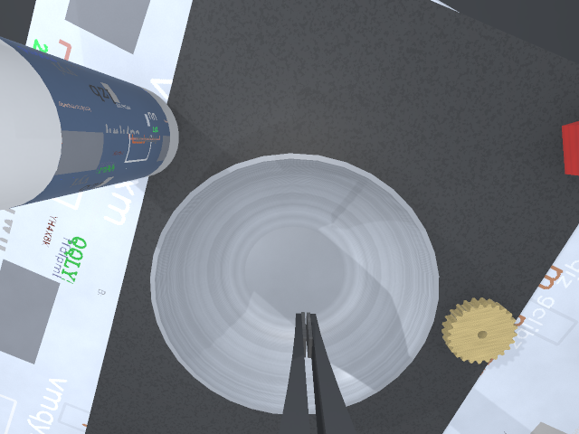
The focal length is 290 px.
To grab the bowl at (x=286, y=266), do I steer left or right?
Answer: Left
Give the straight-line distance between the bottle and the tool tip.
Answer: 12.8 centimeters
Give the distance from the end effector fingertips to the gear.
Answer: 16.6 centimeters
How far from the tips of my gripper is the surface at (x=354, y=184)?
Answer: 8.8 centimeters
The surface at (x=216, y=6) and the surface at (x=532, y=399), which one is more close to the robot fingers?
Answer: The surface at (x=216, y=6)
What is the projected distance from the fingertips to the bowl along the approach direction?
Answer: 8.0 centimeters
